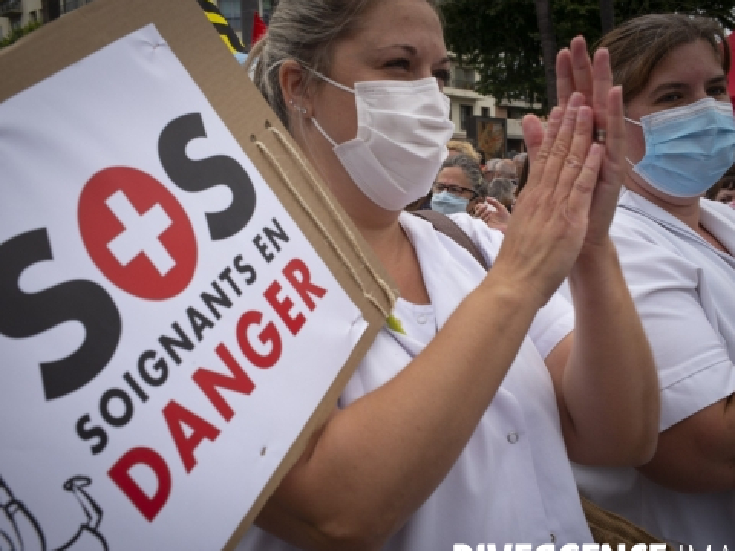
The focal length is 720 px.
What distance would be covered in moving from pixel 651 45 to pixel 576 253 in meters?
1.07

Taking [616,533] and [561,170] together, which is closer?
[561,170]

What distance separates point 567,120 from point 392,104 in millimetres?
416

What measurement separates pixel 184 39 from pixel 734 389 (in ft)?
4.19

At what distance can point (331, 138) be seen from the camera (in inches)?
62.9

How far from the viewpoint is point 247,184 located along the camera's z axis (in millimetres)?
1047

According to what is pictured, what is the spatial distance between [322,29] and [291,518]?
1047mm

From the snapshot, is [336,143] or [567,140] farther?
[336,143]

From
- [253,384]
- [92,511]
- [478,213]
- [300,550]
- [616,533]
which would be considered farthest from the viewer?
[478,213]

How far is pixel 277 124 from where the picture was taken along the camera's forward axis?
1124 mm

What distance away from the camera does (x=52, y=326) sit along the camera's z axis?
2.68 feet

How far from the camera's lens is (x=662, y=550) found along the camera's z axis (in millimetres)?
1485

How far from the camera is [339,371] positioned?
41.1 inches

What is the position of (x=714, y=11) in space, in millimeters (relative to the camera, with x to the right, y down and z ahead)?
(9973, -7597, 20575)

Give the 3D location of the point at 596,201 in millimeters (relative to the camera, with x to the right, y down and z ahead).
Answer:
(422, -137, 1322)

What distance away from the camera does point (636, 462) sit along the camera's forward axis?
4.68ft

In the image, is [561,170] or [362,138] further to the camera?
[362,138]

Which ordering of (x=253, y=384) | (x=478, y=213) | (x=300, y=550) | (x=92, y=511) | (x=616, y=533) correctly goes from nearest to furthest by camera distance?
1. (x=92, y=511)
2. (x=253, y=384)
3. (x=300, y=550)
4. (x=616, y=533)
5. (x=478, y=213)

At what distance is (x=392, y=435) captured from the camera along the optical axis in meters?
1.01

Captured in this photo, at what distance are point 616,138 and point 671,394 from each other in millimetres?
573

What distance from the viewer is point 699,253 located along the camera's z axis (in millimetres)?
1853

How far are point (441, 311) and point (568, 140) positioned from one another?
1.29 feet

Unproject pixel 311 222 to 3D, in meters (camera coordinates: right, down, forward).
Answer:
(-0.08, -0.08, 1.10)
